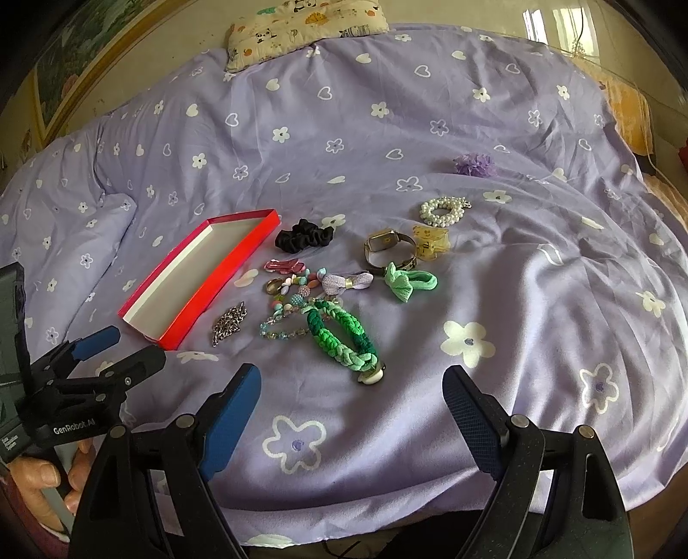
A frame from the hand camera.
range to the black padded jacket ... Not found
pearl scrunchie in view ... Yes
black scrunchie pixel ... (303, 238)
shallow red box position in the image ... (214, 288)
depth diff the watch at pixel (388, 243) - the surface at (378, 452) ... 16.1 cm
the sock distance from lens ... No sock in this image
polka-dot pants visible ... No
